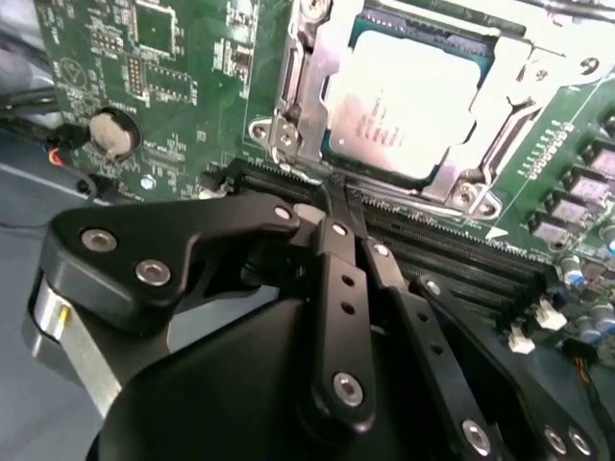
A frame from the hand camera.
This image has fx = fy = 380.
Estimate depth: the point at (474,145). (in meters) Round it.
0.13 meters or so.

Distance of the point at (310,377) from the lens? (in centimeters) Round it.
The point at (310,377) sits about 6 centimeters away.

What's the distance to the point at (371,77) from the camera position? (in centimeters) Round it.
It's about 12 centimeters away.

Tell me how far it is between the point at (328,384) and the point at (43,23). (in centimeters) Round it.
Straight line: 17 centimeters.

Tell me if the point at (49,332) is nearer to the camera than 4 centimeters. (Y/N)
N

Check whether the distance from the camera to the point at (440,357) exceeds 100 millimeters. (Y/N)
N

